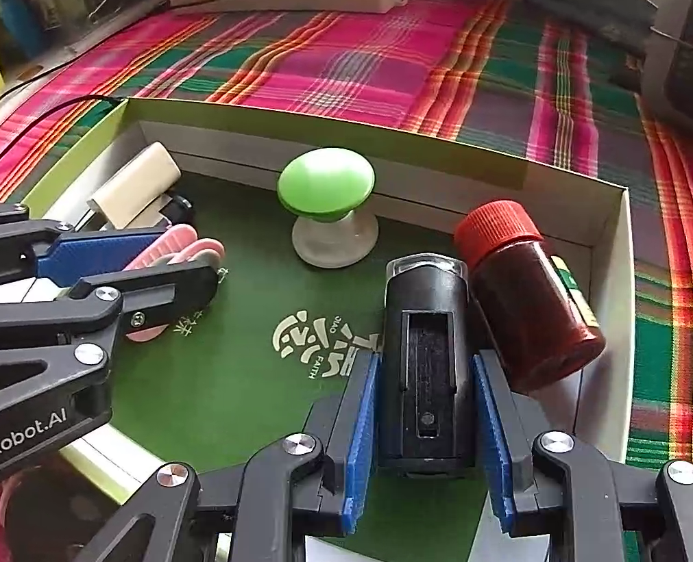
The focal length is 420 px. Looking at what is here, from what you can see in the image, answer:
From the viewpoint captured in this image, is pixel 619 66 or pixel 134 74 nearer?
pixel 619 66

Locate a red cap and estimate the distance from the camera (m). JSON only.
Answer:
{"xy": [499, 226], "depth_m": 0.124}

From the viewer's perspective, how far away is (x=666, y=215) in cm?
16.2

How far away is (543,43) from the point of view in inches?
10.80

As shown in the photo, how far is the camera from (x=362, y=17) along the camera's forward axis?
31.2 cm

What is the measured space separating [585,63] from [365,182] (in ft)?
0.82

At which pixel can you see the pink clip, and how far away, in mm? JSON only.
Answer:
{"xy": [178, 240], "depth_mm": 154}

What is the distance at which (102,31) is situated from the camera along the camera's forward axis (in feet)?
1.34

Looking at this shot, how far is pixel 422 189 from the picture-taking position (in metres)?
0.16

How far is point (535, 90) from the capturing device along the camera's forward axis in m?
0.23

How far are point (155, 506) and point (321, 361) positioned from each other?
81 millimetres

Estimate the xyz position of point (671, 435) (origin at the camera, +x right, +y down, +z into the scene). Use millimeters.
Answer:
(109, 56, 107)

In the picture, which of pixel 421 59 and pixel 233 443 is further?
pixel 421 59

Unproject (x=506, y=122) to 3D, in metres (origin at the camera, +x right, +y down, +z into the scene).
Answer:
(0.086, -0.088, 0.209)

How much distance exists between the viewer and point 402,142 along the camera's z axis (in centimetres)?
15.0

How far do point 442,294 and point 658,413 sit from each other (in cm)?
9.0

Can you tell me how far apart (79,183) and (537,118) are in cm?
25.2

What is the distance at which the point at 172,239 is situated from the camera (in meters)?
0.15

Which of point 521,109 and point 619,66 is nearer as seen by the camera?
point 521,109
